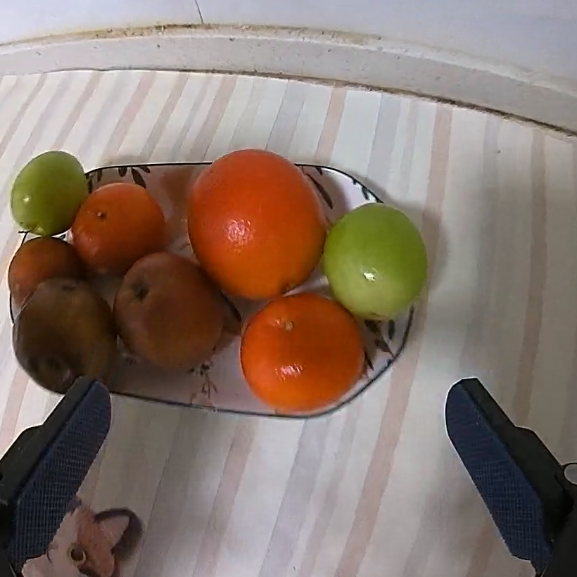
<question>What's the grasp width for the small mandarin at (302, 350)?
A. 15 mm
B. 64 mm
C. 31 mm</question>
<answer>B. 64 mm</answer>
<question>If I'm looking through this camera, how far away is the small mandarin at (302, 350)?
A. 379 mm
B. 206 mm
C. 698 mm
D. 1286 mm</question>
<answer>B. 206 mm</answer>
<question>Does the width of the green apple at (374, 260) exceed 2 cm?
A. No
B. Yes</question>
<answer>B. Yes</answer>
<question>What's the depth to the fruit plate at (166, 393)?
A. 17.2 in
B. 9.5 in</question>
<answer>B. 9.5 in</answer>
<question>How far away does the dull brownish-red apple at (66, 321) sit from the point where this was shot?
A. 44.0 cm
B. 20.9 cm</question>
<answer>B. 20.9 cm</answer>
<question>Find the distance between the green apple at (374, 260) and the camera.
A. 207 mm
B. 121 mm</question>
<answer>A. 207 mm</answer>
